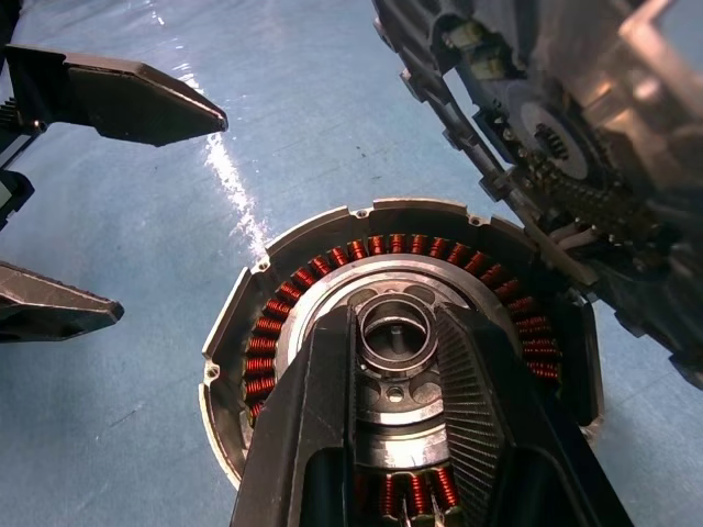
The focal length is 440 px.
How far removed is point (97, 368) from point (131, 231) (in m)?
0.071

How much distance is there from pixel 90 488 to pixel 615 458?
0.507 feet

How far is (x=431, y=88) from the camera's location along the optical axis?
0.090 meters

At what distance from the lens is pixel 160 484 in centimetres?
13.3

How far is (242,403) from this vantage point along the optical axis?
109mm

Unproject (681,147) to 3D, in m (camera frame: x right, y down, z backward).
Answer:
(0.035, -0.012, -0.045)

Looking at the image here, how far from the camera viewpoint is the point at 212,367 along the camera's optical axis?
0.104 metres

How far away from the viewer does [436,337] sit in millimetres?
97

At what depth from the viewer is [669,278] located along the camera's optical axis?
0.065m

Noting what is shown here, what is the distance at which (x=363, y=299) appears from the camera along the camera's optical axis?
4.28 inches

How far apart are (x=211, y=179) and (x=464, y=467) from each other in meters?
0.187

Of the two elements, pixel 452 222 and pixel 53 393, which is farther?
pixel 53 393

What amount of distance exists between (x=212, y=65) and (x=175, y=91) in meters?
0.181

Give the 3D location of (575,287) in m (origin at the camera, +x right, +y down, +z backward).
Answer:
(0.048, 0.005, -0.091)

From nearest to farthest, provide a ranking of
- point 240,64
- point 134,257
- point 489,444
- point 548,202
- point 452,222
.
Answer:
1. point 489,444
2. point 548,202
3. point 452,222
4. point 134,257
5. point 240,64

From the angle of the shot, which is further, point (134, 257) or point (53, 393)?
point (134, 257)

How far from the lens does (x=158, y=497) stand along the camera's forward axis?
131mm

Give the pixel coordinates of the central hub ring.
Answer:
[395, 331]
